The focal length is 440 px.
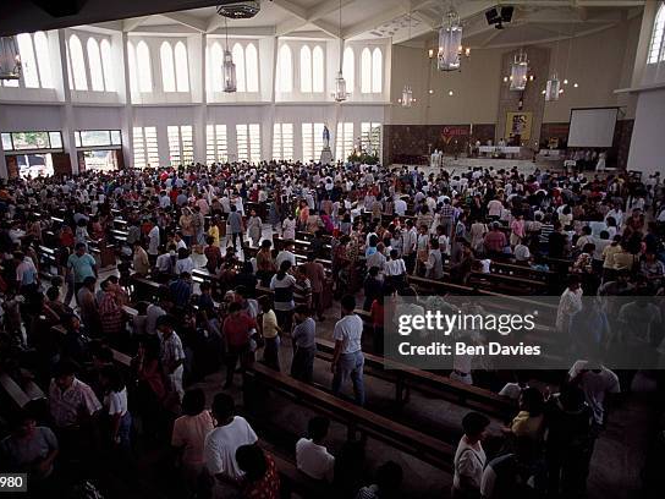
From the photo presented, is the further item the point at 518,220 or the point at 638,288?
the point at 518,220

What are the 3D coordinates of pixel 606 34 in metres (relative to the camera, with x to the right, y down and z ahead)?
(14.96, -11.71, 24.65)

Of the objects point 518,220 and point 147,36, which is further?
point 147,36

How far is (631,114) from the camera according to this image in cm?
2264

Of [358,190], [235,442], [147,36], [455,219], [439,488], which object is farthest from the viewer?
[147,36]

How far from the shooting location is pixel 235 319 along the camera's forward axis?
5.32m

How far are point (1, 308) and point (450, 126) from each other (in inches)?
1163

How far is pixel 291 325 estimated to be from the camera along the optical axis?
7109mm

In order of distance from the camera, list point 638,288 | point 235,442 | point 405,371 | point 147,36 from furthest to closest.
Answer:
point 147,36 → point 638,288 → point 405,371 → point 235,442

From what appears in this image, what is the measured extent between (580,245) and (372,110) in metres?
23.7

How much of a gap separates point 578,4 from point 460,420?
20.7 metres

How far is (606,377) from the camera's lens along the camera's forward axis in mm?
4043

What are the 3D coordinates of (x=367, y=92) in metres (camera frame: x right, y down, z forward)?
(2.36, -10.69, 30.15)

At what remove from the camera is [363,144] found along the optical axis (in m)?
30.8

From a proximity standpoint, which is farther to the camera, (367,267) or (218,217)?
(218,217)

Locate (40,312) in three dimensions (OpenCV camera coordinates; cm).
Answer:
(-390, 84, 578)

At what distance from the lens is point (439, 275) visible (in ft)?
28.2

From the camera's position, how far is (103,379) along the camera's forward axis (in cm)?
443

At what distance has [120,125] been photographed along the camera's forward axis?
23.8 m

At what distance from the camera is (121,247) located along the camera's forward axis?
36.2ft

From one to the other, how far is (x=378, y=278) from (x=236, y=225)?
5.28 meters

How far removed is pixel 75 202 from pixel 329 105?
19.9 m

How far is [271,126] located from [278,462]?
85.8ft
